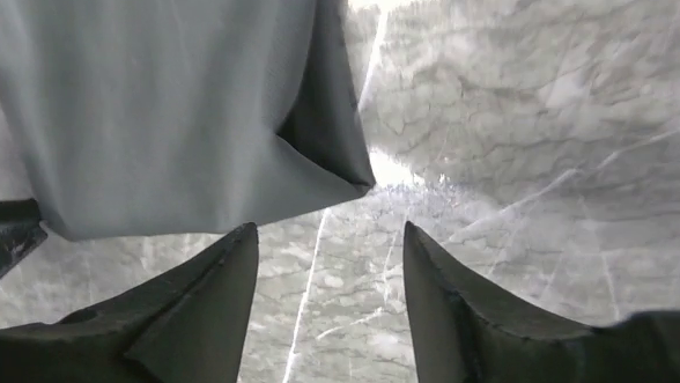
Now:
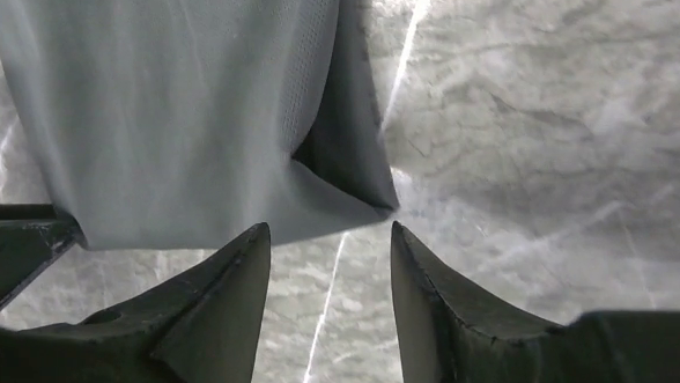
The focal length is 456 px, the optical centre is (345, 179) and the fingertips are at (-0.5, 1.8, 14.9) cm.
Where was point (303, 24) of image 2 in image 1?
[283, 11]
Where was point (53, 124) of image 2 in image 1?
[40, 116]
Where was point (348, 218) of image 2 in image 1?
[328, 195]
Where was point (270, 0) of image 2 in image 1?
out of view
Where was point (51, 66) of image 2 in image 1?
[39, 58]
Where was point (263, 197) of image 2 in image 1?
[248, 177]
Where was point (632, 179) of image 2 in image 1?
[582, 148]
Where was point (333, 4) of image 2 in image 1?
out of view
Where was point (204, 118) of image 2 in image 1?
[190, 104]
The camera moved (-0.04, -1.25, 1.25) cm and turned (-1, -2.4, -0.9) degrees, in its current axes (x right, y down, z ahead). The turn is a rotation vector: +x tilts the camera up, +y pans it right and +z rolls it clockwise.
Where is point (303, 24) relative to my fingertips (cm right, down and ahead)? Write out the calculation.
Same point in image 1: (283, 11)
Lens distortion: small
Corrected for the turn = (283, 11) rotated by (1, 2.4, 0.9) degrees = (305, 2)
Parallax in y = 2 − 24 = -22 px
Pixels from centre = 2 − 179 = -177 px
Depth = (focal length × move down − pixels from centre × move ahead) ÷ parallax = (456 × (-1.25) − (-177) × 1.25) ÷ (-22) = (-570 − (-221.25)) ÷ (-22) = -348.75 ÷ (-22) = 15.9 cm
Right of the camera = (x − centre x) × depth ÷ focal length = (303 − 345) × 15.9 ÷ 456 = -1.5 cm
Down from the camera = (y − centre y) × depth ÷ focal length = (24 − 179) × 15.9 ÷ 456 = -5.4 cm
Offset = (right, down, depth) − fingertips = (-1.5, -5.4, 15.9) − (-0.5, 1.8, 14.9) = (-1.0, -7.2, 1.0) cm
Is that point where the fingertips would close? no
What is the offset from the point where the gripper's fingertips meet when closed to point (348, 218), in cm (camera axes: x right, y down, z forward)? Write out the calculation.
Same point in image 1: (328, 195)
Lens distortion: small
Corrected for the turn = (328, 195) rotated by (1, 2.4, 0.9) degrees = (347, 187)
Parallax in y = 187 − 218 = -31 px
Pixels from centre = 187 − 179 = 8 px
Depth = (focal length × move down − pixels from centre × move ahead) ÷ parallax = (456 × (-1.25) − 8 × 1.25) ÷ (-31) = (-570 − 10) ÷ (-31) = -580 ÷ (-31) = 18.7 cm
Right of the camera = (x − centre x) × depth ÷ focal length = (348 − 345) × 18.7 ÷ 456 = 0.1 cm
Down from the camera = (y − centre y) × depth ÷ focal length = (218 − 179) × 18.7 ÷ 456 = 1.6 cm
Offset = (right, down, depth) − fingertips = (0.1, 1.6, 18.7) − (-0.5, 1.8, 14.9) = (0.6, -0.2, 3.8) cm
Is that point where the fingertips would close? no
